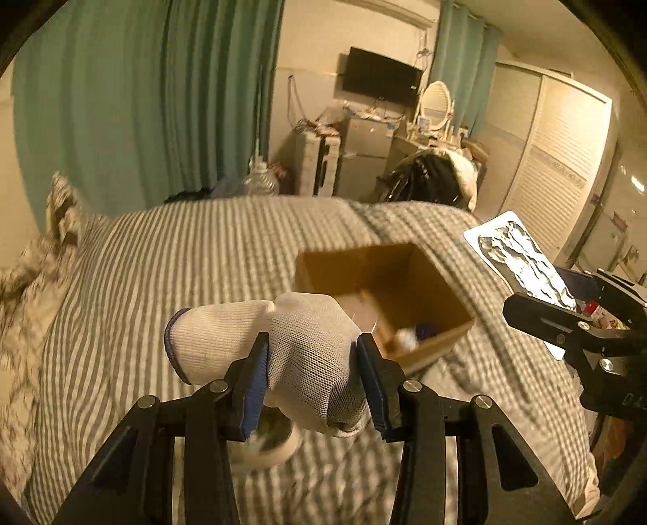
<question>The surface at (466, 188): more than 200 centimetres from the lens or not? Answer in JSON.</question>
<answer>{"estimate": false}</answer>
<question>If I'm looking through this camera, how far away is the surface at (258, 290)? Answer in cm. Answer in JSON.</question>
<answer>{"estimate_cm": 42.9}</answer>
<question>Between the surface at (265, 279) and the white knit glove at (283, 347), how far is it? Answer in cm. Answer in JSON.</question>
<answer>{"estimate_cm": 35.2}</answer>
